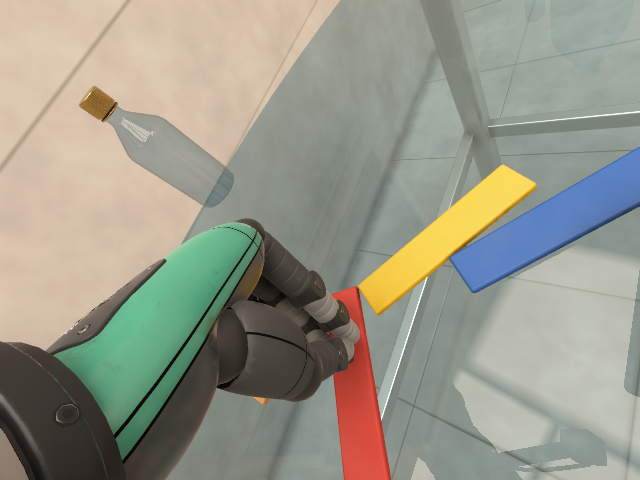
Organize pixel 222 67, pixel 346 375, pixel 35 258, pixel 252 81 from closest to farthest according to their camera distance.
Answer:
1. pixel 346 375
2. pixel 35 258
3. pixel 222 67
4. pixel 252 81

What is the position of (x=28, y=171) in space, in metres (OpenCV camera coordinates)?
(-0.446, -0.105, 0.490)

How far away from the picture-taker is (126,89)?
1.874 feet

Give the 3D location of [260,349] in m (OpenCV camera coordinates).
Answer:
(-0.018, 0.033, 0.096)

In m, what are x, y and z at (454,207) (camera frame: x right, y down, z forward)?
(0.092, -0.022, 0.220)

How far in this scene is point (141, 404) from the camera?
0.216ft

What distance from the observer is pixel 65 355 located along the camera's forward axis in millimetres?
73

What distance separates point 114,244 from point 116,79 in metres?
0.291

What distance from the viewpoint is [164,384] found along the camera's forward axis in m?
0.071

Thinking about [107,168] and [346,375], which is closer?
[346,375]

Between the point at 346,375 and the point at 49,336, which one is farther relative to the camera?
the point at 49,336

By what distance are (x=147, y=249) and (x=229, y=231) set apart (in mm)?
593

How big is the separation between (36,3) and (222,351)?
2.189 feet

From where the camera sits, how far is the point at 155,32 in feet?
1.949

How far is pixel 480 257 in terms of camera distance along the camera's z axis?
0.640 feet

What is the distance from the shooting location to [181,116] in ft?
2.126

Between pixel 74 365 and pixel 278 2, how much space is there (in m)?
0.941

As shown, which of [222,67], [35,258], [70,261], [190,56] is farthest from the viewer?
[222,67]

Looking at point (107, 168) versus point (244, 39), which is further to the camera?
point (244, 39)

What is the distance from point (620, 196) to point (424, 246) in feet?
0.341

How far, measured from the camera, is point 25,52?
47.1 cm

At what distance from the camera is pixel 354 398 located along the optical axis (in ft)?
0.656

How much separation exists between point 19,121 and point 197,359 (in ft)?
2.001
